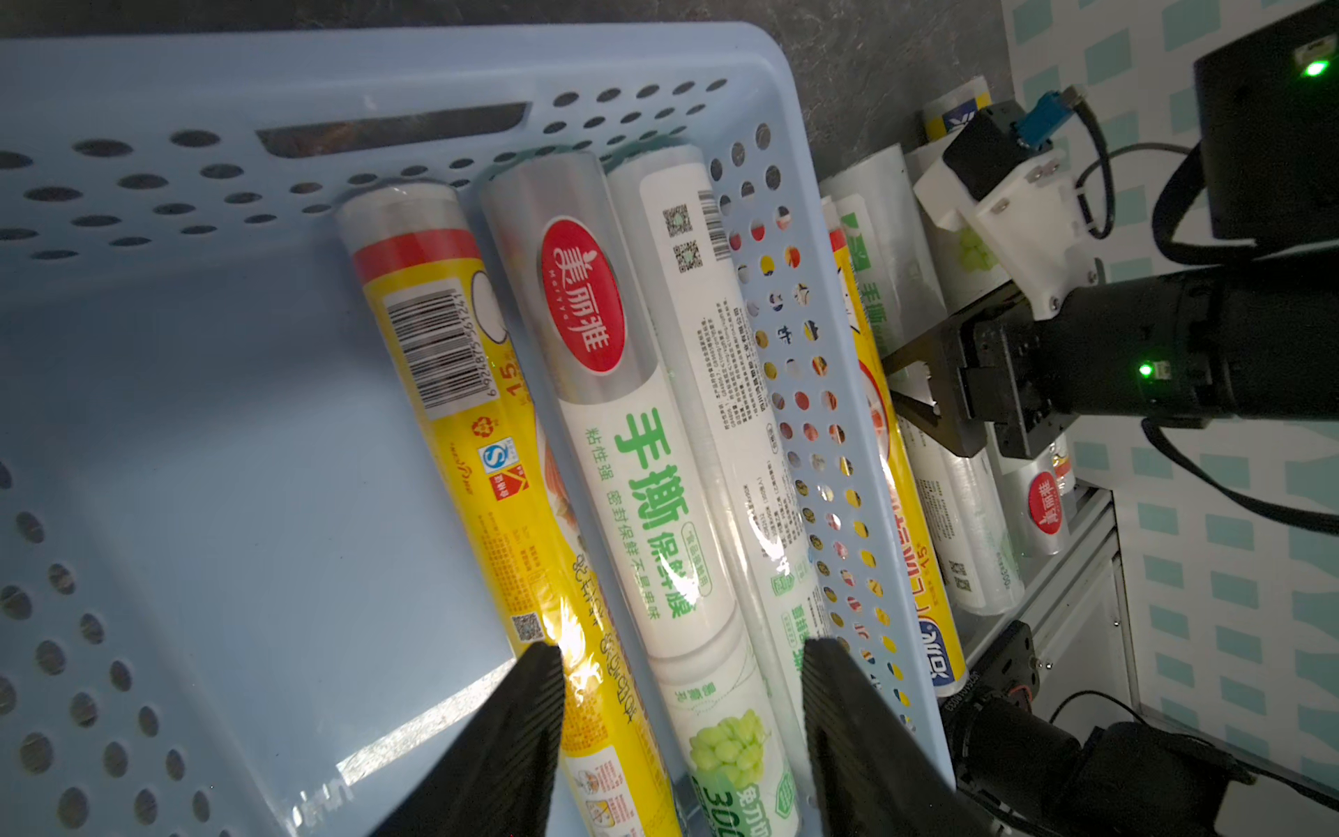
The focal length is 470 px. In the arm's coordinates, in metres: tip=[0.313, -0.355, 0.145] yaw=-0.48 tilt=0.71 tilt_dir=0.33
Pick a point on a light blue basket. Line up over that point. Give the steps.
Light blue basket: at (225, 480)
Going straight down, the gripper lands at: (550, 559)
Error right in the image ≈ -0.098 m
Error up in the image ≈ 0.029 m
Image right, in the arm's axes = (cos(yaw), sin(yaw)) = (cos(-0.48), sin(-0.48)) = (0.887, -0.462)
Image up, in the arm's axes = (-sin(yaw), cos(yaw)) = (0.462, 0.887)
Move = error right × image right + error up × image up = -0.098 × (0.887, -0.462) + 0.029 × (0.462, 0.887) = (-0.074, 0.071) m
Goal = tip + move = (0.313, -0.355) + (-0.074, 0.071) = (0.239, -0.284) m
Distance to move = √((-0.074)² + 0.071²) = 0.103 m
Lined up to begin with (within 0.02 m)? 0.103 ≥ 0.02, so no
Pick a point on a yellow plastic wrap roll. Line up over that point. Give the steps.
Yellow plastic wrap roll: at (411, 245)
Going straight down, the gripper lands at: (550, 559)
Error right in the image ≈ -0.046 m
Error up in the image ≈ 0.100 m
Image right, in the arm's axes = (cos(yaw), sin(yaw)) = (cos(-0.48), sin(-0.48)) = (0.887, -0.462)
Image up, in the arm's axes = (-sin(yaw), cos(yaw)) = (0.462, 0.887)
Move = error right × image right + error up × image up = -0.046 × (0.887, -0.462) + 0.100 × (0.462, 0.887) = (0.005, 0.110) m
Goal = tip + move = (0.313, -0.355) + (0.005, 0.110) = (0.318, -0.245) m
Distance to move = √(0.005² + 0.110²) = 0.110 m
Lined up to begin with (within 0.02 m)? 0.110 ≥ 0.02, so no
